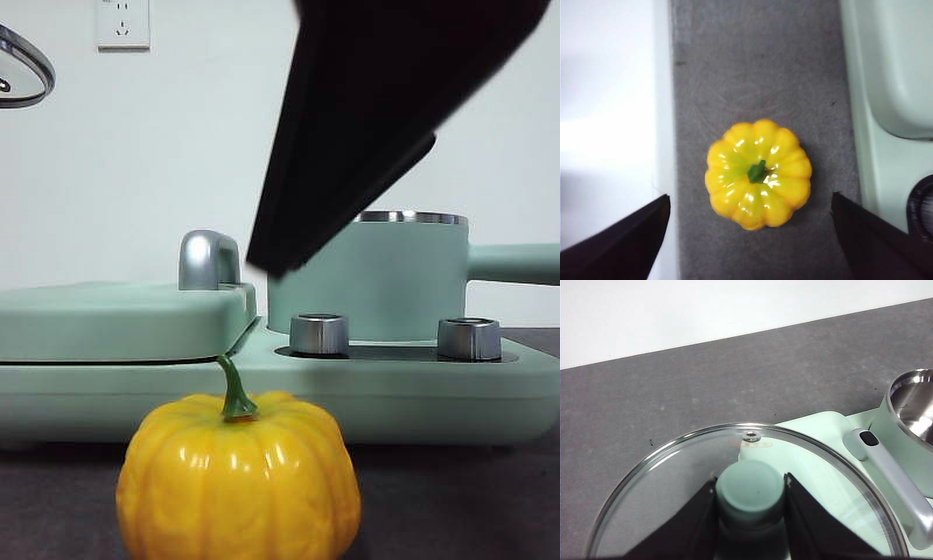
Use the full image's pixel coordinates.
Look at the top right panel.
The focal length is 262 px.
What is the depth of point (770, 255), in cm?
22.1
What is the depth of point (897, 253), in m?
0.075
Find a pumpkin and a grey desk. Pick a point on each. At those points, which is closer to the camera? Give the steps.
Pumpkin: pixel (758, 173), depth: about 16.6 cm
Grey desk: pixel (752, 70), depth: about 24.0 cm
Depths: 16.6 < 24.0
Closer: pumpkin
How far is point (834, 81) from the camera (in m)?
0.240
